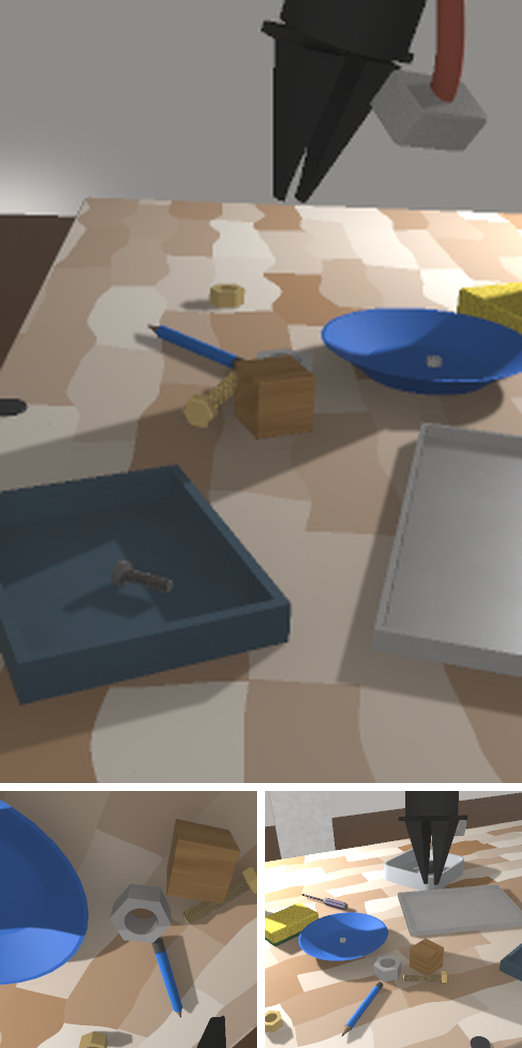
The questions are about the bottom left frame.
How far into the scene is the bolt near (x=232, y=893), counting from the camera? Give it in meters. Reply in plain English. -> Maybe 0.201 m.
What's the camera depth reading for the block near (x=200, y=862)? Give it in meters. Reply in plain English. -> Estimated at 0.165 m.
From this vantage point, how far off is the pen near (x=168, y=975)? Give it in meters. Reply in plain English. -> 0.264 m, roughly.
Say which is nearer to the lens: the spot at pixel (x=102, y=849) or the spot at pixel (x=20, y=930). Reply in plain English. -> The spot at pixel (x=102, y=849).
How much farther away does the nut near (x=138, y=925) sit than the spot at pixel (x=113, y=824)? Give it in meters. Reply in plain English. -> About 0.036 m further away.
